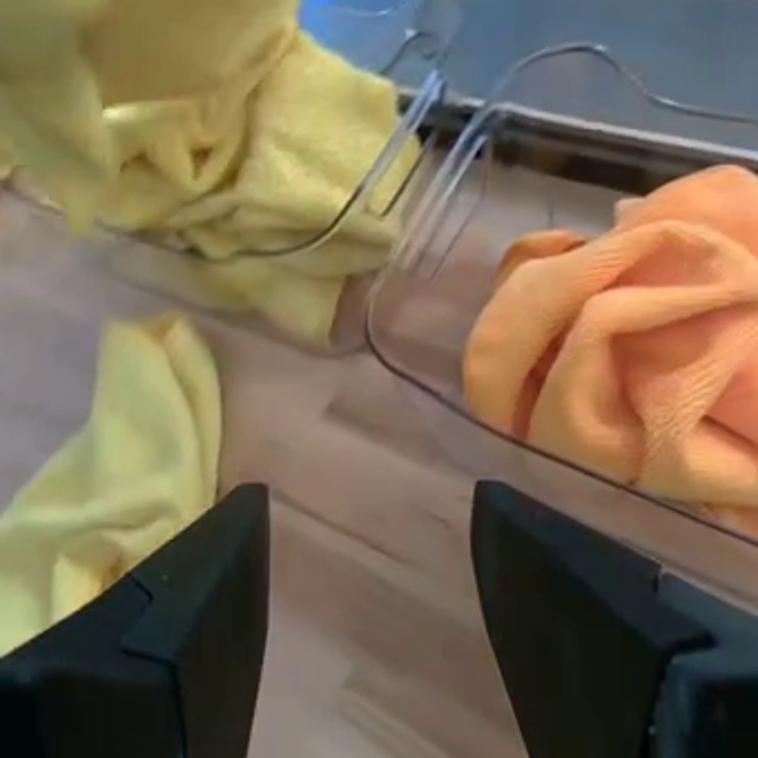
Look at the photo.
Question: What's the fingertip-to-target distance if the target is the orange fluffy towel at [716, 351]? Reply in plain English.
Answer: The distance separating the orange fluffy towel at [716, 351] from the fingertips is 18.2cm.

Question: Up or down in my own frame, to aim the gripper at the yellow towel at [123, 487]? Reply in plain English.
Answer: To aim directly at the yellow towel at [123, 487], the end effector must shift, in its own frame, down.

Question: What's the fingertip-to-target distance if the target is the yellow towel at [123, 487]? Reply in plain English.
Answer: The distance separating the yellow towel at [123, 487] from the fingertips is 25.8cm.

